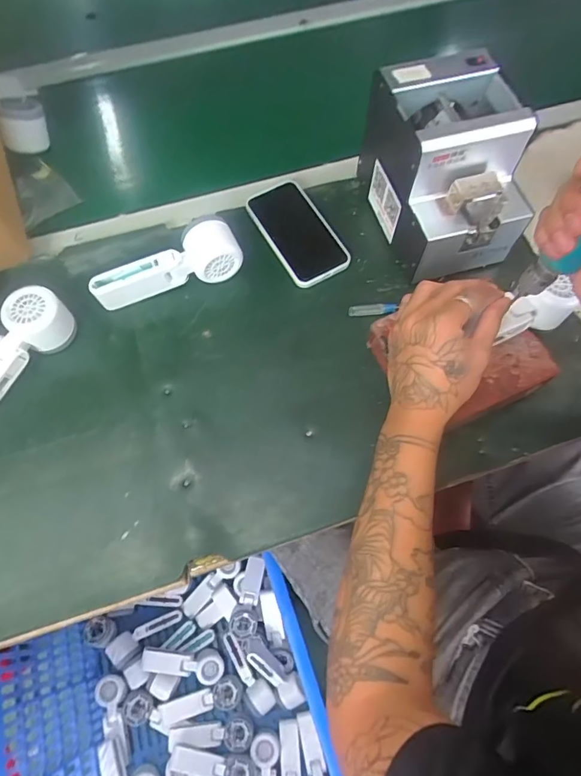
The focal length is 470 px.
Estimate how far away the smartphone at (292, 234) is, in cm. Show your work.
Opposite edges: (268, 189), (328, 278)
Actual span across the view ≈ 13.1 cm
Apparent span = √((328 - 268)² + (278 - 189)²) = 107 px
Depth = focal length · actual span / apparent span = 470 · 13.1 / 107 = 57.5 cm
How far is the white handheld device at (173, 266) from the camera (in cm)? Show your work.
Opposite edges: (104, 309), (235, 237)
Actual span across the view ≈ 17.1 cm
Apparent span = √((235 - 104)² + (309 - 237)²) = 149 px
Depth = focal length · actual span / apparent span = 470 · 17.1 / 149 = 53.9 cm
